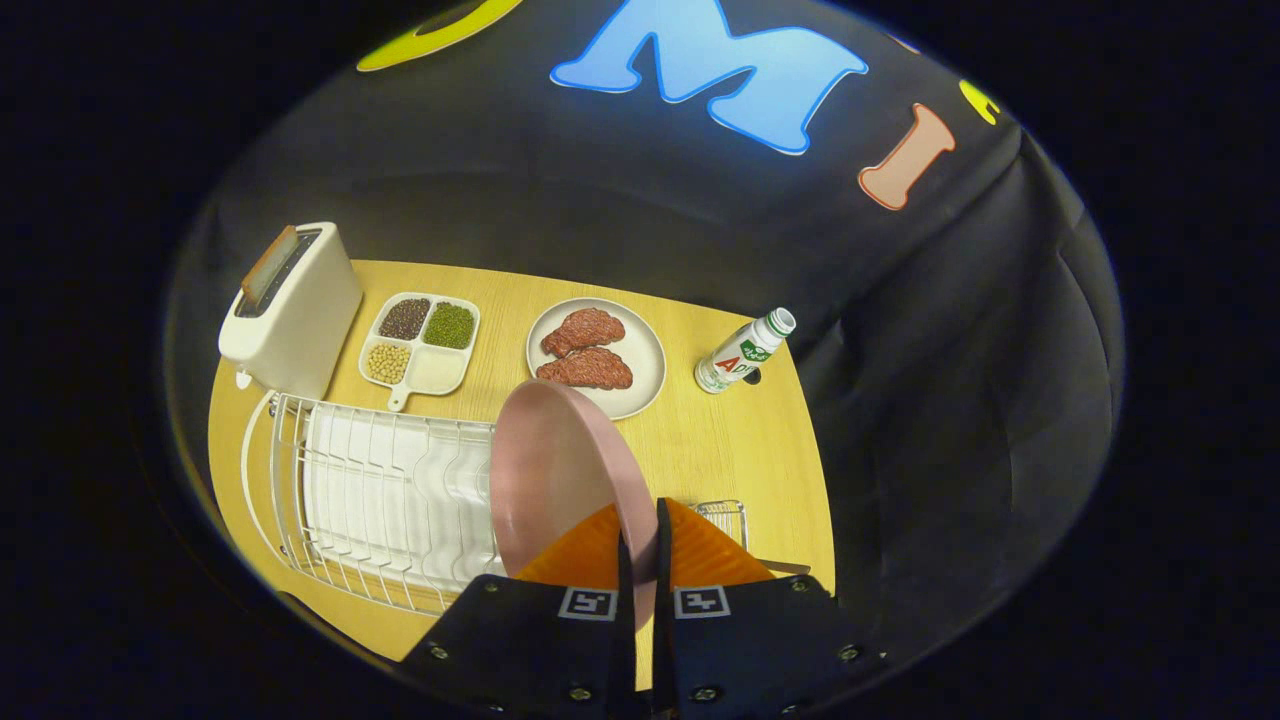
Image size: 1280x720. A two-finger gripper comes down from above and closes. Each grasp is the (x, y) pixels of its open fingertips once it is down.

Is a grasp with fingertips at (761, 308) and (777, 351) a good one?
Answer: Yes

